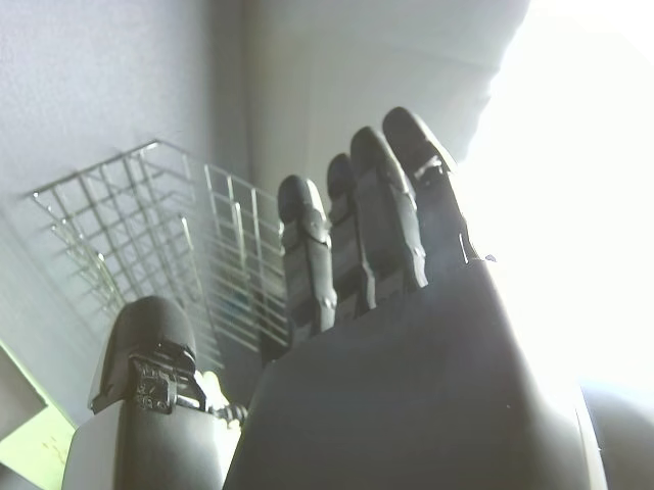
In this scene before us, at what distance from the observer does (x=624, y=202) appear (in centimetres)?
35.2

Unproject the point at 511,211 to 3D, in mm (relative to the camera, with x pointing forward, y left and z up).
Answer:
(389, -194, 50)

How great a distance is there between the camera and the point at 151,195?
328 mm

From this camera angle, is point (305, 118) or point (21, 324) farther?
point (305, 118)

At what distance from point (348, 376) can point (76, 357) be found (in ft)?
1.28

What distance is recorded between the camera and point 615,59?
0.919 feet

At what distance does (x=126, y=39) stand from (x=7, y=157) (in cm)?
12.0

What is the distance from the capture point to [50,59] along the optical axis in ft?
0.70

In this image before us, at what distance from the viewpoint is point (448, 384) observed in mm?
61

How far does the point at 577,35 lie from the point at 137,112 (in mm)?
383

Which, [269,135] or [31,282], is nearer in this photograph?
[31,282]

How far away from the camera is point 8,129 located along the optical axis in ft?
0.69

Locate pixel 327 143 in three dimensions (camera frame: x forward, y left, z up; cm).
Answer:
(40.0, 2.2, 13.4)

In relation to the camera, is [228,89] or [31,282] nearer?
[31,282]

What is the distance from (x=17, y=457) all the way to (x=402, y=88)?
398 mm

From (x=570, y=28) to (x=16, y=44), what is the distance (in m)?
0.41

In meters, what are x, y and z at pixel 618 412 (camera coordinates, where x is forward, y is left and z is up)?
(0.544, -0.457, -0.267)

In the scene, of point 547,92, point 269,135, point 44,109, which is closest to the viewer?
point 44,109

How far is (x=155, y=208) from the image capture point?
1.116 feet

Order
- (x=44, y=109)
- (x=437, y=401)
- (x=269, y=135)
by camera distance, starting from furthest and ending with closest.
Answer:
(x=269, y=135) → (x=44, y=109) → (x=437, y=401)

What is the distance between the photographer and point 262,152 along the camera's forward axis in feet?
1.42

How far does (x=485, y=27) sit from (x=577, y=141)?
0.470ft

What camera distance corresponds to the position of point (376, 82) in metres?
0.35
